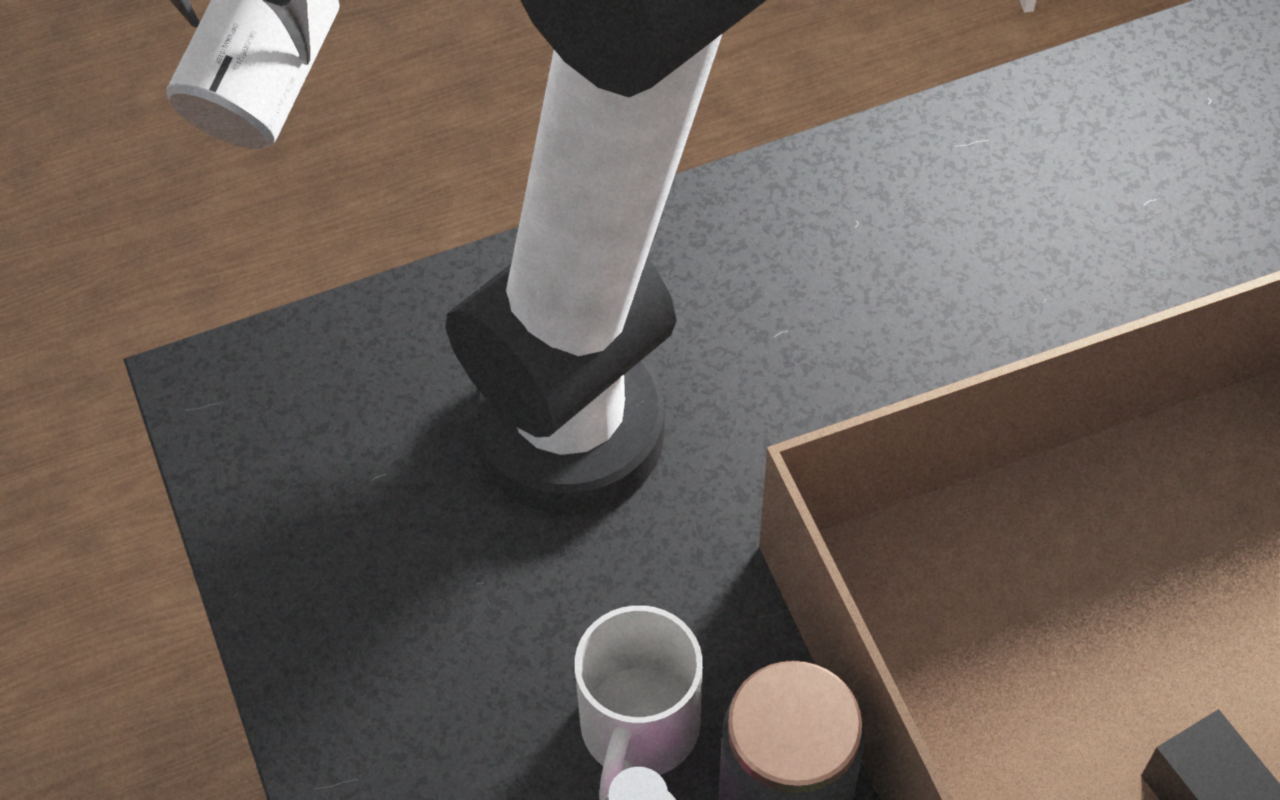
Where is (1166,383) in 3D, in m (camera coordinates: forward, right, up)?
(1.217, 0.333, 0.010)

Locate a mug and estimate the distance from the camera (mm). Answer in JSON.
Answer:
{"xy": [638, 682], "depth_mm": 1147}

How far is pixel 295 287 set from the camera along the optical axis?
8.142 ft

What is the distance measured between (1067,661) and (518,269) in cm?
40.8

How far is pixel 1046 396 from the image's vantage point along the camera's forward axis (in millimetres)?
1168

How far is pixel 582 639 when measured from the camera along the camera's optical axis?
1078mm

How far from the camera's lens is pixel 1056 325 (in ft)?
4.22

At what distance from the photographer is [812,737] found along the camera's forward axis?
1011 mm

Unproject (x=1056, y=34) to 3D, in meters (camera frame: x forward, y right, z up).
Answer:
(2.700, 0.585, 0.513)

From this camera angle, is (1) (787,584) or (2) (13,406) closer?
(1) (787,584)

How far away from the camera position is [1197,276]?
1.31 m

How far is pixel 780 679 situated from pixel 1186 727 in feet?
0.88

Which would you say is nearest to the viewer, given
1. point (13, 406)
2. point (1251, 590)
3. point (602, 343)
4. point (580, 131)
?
point (580, 131)

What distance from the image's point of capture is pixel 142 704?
7.123ft

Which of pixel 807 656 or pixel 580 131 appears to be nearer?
pixel 580 131

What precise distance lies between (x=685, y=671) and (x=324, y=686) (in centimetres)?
21.8

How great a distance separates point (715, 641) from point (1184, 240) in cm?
44.6

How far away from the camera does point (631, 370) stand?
1.23m
